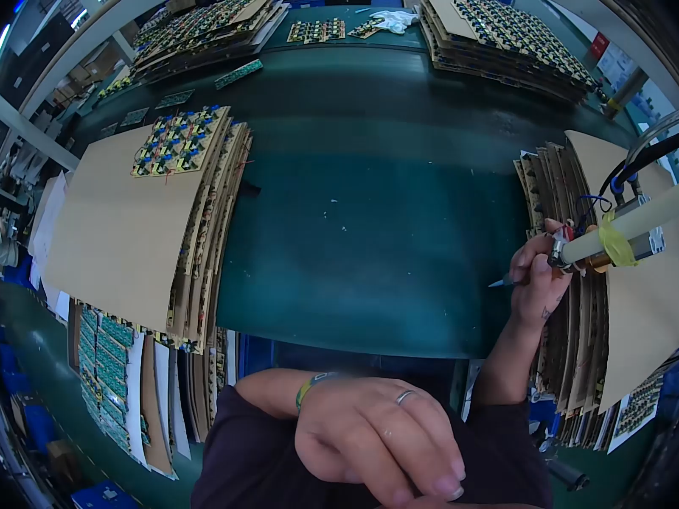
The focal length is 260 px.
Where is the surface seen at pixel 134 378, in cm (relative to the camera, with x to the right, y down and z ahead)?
(-52.3, 32.1, 45.6)

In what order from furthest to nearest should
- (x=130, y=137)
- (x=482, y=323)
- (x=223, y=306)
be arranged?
(x=130, y=137) → (x=223, y=306) → (x=482, y=323)

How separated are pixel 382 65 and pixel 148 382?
1008 mm

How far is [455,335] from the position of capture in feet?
1.22

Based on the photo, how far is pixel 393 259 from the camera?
40.9 centimetres

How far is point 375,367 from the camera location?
0.48 metres

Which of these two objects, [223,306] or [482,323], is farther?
[223,306]

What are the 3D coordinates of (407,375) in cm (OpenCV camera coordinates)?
(13.3, 23.6, 46.1)

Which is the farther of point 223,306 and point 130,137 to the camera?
point 130,137

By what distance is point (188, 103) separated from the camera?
551 millimetres

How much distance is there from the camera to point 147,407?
46.1 centimetres

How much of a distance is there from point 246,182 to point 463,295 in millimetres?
434

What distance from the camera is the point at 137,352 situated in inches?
18.58

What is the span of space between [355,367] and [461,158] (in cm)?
45.5

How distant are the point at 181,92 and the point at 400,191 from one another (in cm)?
70.4

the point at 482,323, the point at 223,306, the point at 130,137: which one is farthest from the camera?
the point at 130,137

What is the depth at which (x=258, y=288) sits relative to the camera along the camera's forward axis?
1.386 feet

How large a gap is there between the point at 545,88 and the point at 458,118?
36.8cm

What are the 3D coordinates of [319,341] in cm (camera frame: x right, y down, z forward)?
(-3.1, 13.7, 39.6)

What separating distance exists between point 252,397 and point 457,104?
690 mm

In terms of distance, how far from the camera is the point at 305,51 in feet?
1.84

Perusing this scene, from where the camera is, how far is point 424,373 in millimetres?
458

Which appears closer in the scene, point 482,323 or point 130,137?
point 482,323
